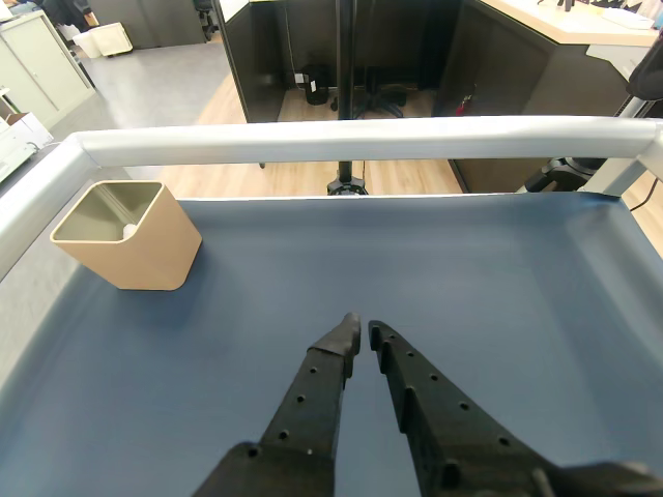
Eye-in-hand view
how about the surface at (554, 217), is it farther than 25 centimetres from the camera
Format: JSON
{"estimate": true}
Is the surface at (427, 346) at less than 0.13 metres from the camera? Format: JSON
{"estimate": false}
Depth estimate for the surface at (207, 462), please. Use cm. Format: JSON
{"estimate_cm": 21.5}
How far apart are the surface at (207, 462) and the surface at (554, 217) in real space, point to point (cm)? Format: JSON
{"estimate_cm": 47.5}
